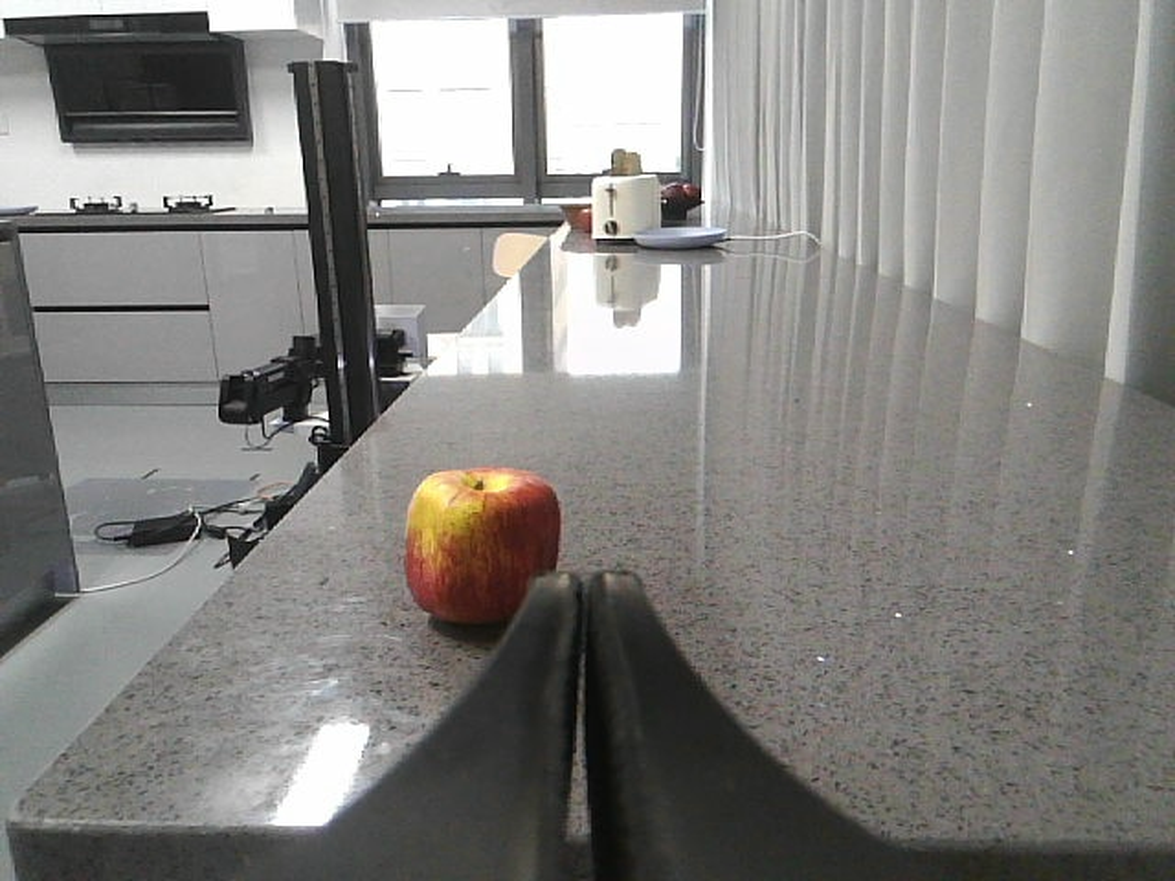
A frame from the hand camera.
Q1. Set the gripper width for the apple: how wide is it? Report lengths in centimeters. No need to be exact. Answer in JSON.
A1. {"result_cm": 7}

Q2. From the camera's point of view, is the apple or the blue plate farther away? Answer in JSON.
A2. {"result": "blue plate"}

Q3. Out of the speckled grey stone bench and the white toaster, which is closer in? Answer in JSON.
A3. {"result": "speckled grey stone bench"}

